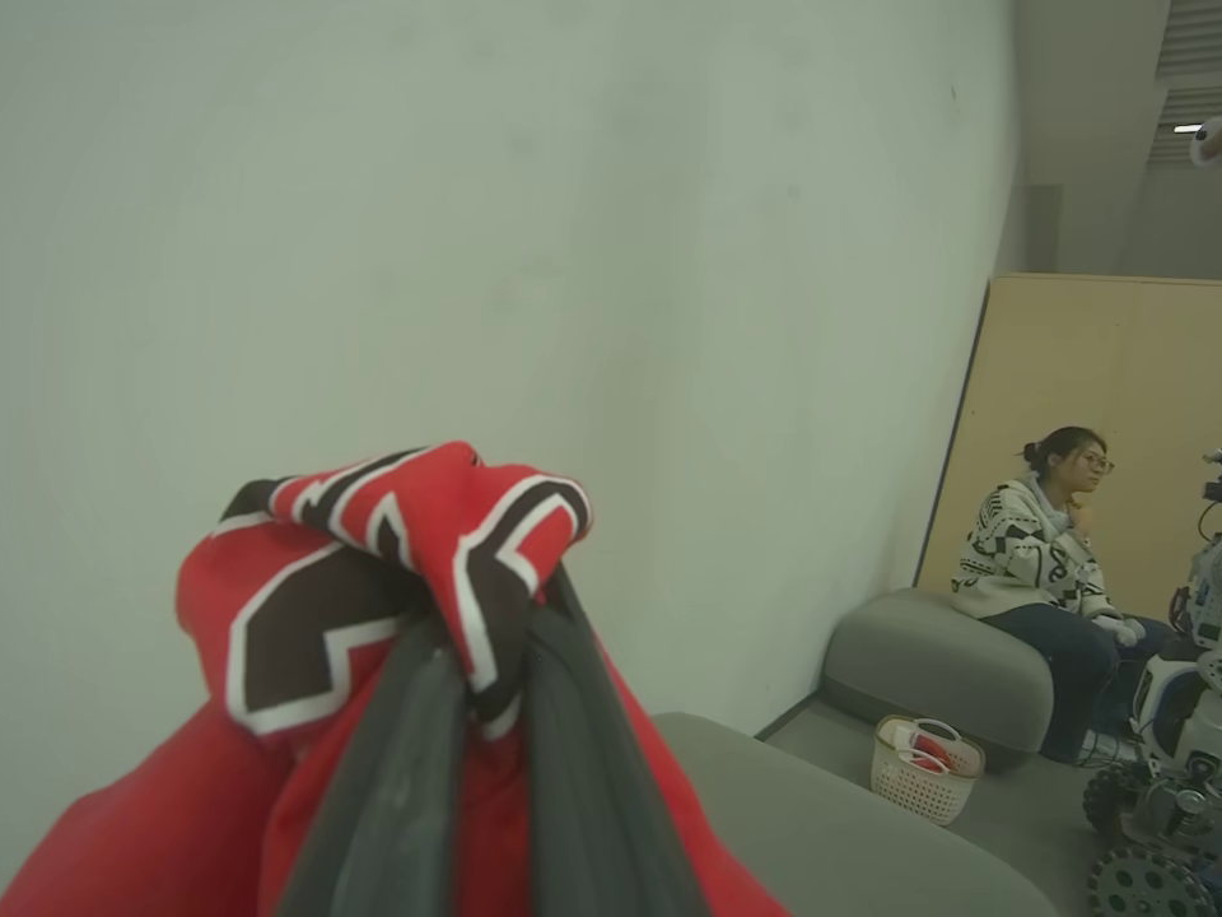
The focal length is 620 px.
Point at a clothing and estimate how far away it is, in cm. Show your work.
Position in the image: (1027, 564)
Edges: (1032, 481), (1033, 604)
Size in pixels = sqrt((1033 - 1032)^2 + (604 - 481)^2) = 123 px
Physical size ≈ 37.9 cm
Distance = focal length * physical size / size in pixels = 620 * 37.9 / 123 = 191.0 cm
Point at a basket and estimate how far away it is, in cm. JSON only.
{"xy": [932, 791], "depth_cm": 125.1}
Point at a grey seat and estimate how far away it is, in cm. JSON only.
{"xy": [920, 664], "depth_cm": 160.1}
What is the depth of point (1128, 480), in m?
2.112
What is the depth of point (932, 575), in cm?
252.9
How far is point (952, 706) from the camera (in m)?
1.561
